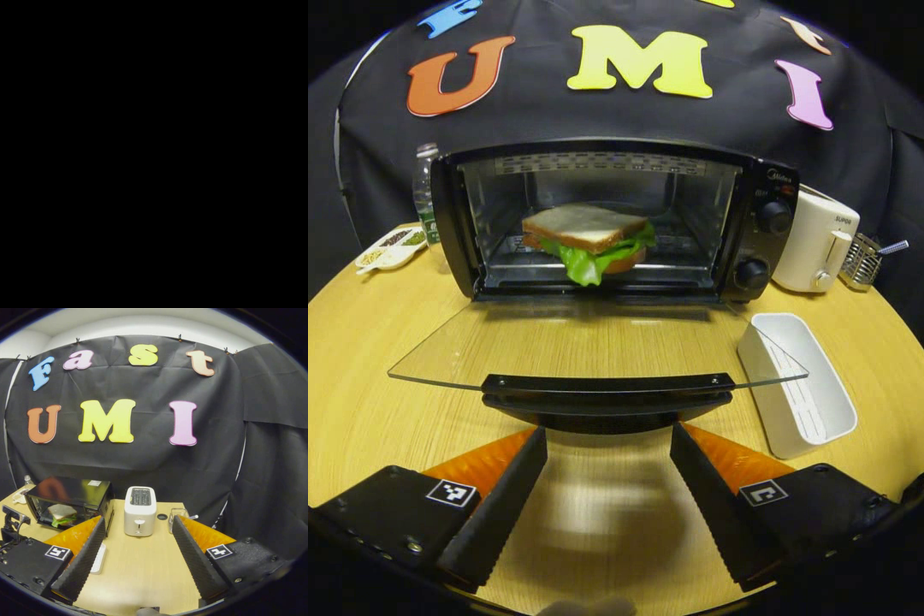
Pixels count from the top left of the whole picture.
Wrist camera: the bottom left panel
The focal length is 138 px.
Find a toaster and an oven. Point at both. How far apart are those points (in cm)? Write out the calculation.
Toaster: at (139, 516), depth ≈ 45.4 cm
Oven: at (70, 504), depth ≈ 41.6 cm
Gap in the image plane ≈ 24.3 cm
Depth gap = 45.4 - 41.6 = 3.8 cm
Straight-line distance = sqrt(gap in the image plane^2 + depth gap^2) = sqrt(24.3^2 + 3.8^2) = 24.6 cm
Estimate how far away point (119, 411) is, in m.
0.76
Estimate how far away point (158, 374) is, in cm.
67.3
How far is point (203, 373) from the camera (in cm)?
62.4
